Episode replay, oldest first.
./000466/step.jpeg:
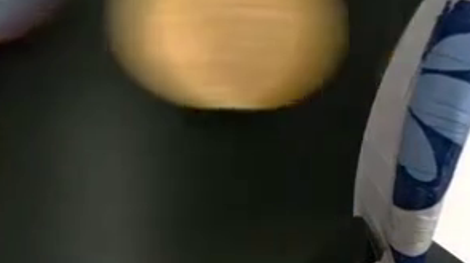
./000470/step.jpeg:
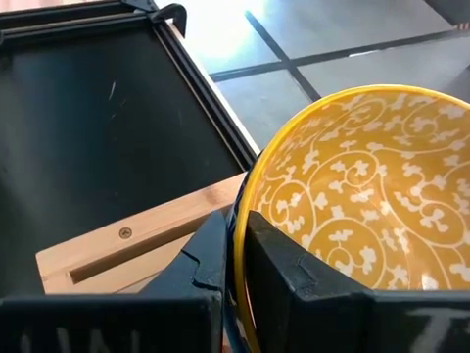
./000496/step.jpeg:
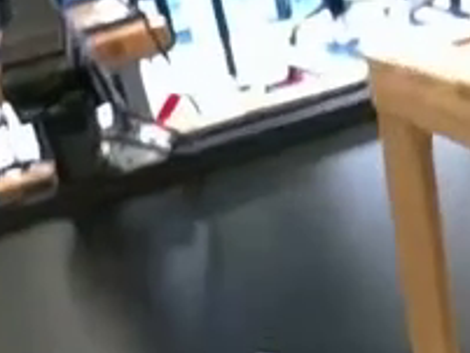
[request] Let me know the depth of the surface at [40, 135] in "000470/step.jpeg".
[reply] roughly 43.0 cm
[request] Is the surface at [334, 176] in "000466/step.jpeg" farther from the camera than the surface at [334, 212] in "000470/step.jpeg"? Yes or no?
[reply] yes
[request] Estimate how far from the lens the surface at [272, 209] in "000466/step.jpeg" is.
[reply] roughly 38.7 cm
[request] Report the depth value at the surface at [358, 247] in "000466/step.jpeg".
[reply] roughly 8.4 cm
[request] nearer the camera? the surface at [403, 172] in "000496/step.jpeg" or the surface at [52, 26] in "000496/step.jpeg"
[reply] the surface at [403, 172] in "000496/step.jpeg"
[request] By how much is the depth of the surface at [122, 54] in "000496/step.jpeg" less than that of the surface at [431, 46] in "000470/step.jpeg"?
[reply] 172.3 cm
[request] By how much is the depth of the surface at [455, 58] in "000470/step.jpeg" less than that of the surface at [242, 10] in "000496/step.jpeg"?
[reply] 73.7 cm
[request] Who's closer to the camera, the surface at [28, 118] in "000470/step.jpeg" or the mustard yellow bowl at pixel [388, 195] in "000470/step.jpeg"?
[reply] the mustard yellow bowl at pixel [388, 195] in "000470/step.jpeg"
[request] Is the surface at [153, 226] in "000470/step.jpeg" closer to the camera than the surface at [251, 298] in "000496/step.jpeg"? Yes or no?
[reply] yes
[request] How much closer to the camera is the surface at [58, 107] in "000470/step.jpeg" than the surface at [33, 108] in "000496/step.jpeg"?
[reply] 19.2 cm
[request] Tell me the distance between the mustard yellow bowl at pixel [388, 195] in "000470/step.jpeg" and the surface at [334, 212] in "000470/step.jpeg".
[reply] roughly 2.9 cm
